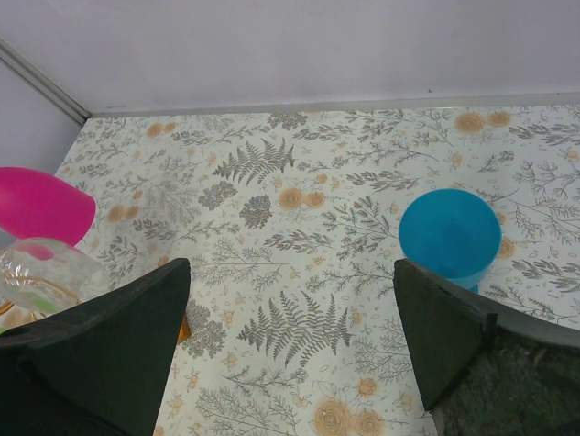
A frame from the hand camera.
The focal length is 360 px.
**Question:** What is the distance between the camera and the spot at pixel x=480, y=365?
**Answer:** About 8 cm.

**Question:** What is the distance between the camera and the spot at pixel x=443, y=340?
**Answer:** About 10 cm.

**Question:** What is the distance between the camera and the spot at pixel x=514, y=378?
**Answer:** About 7 cm.

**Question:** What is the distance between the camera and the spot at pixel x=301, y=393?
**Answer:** About 44 cm.

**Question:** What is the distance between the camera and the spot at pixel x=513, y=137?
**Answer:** About 50 cm.

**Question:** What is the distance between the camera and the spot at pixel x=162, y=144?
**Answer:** About 75 cm.

